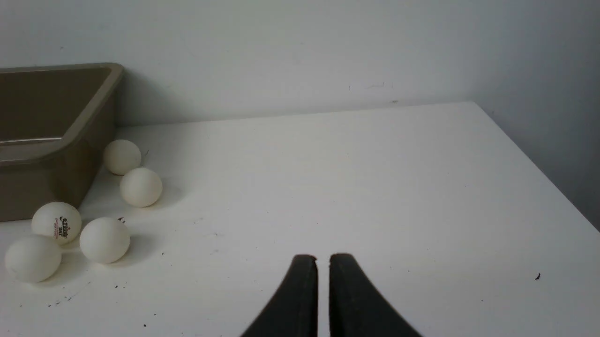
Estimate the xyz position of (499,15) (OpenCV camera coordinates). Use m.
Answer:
(0.250, -0.212, 0.561)

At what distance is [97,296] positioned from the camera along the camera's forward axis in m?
0.35

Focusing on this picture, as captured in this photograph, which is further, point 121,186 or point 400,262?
point 121,186

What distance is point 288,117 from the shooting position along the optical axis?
597mm

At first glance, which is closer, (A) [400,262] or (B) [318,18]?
(A) [400,262]

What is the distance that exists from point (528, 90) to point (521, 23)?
105mm

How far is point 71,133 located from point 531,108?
2.010 ft

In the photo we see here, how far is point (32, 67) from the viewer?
53.3 centimetres

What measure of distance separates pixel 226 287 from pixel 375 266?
128mm

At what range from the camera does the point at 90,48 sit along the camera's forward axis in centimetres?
53.5

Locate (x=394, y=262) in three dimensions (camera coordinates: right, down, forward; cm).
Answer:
(7.5, 7.6, 37.0)

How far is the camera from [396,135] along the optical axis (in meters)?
0.55

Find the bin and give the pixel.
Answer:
(56, 140)

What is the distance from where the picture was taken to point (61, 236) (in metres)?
0.39

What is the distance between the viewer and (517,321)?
32.0 centimetres

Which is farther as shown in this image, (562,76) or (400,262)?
(562,76)

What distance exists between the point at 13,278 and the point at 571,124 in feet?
2.47

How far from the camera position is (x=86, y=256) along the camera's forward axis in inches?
14.41
